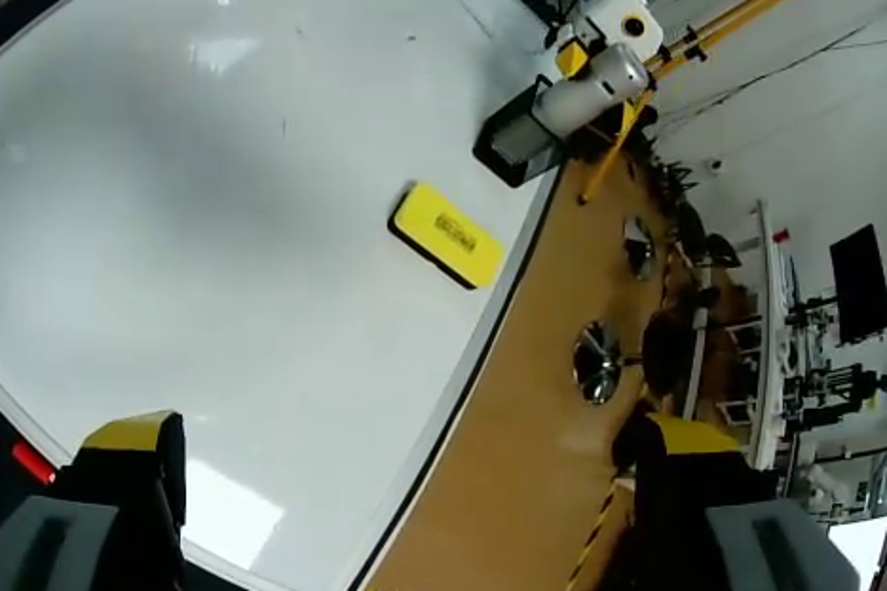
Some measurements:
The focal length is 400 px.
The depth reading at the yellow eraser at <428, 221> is 36 centimeters.
